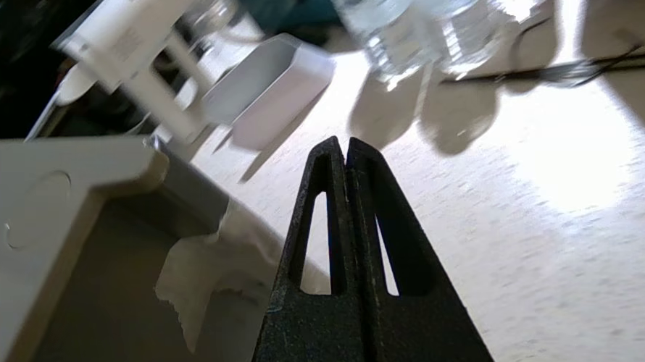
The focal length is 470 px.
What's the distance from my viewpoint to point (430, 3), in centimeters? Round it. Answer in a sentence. In this image, the depth of point (430, 3) is roughly 46 centimeters.
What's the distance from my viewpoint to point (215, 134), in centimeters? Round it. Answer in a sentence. In this image, the depth of point (215, 134) is roughly 65 centimeters.
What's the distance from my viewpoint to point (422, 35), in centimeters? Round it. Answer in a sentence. In this image, the depth of point (422, 35) is roughly 50 centimeters.
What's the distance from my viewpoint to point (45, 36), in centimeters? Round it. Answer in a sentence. In this image, the depth of point (45, 36) is roughly 90 centimeters.
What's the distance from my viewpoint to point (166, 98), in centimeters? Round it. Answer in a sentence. In this image, the depth of point (166, 98) is roughly 63 centimeters.
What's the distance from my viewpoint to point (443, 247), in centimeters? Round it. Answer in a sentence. In this image, the depth of point (443, 247) is roughly 42 centimeters.
